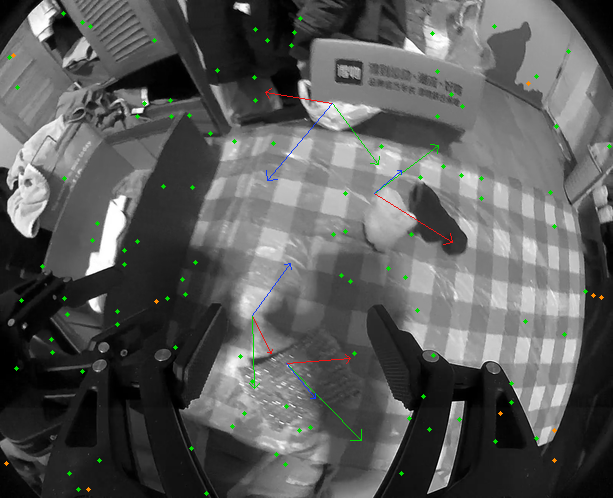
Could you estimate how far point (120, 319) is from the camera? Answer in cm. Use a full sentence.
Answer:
Seen from the camera, point (120, 319) lies at a depth of 17.9 cm.
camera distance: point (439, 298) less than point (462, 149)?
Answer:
Yes.
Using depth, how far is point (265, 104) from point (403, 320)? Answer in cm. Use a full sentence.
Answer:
The distance from point (265, 104) to point (403, 320) is 77.8 cm.
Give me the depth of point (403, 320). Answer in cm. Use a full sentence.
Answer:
The estimated depth of point (403, 320) from the camera is 23.2 cm.
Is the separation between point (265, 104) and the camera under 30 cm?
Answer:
No.
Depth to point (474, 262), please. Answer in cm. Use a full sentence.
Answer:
The depth of point (474, 262) is 23.6 cm.
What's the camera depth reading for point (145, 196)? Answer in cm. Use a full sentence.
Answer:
Point (145, 196) is at a depth of 20.2 cm.
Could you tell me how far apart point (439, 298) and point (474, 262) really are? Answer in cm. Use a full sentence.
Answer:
Between point (439, 298) and point (474, 262), the distance is 7.2 cm.
